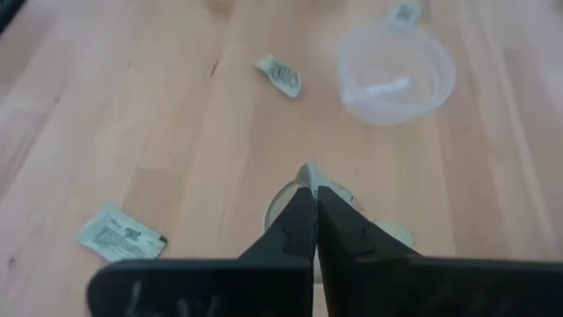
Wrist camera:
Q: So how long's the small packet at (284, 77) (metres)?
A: 0.055 m
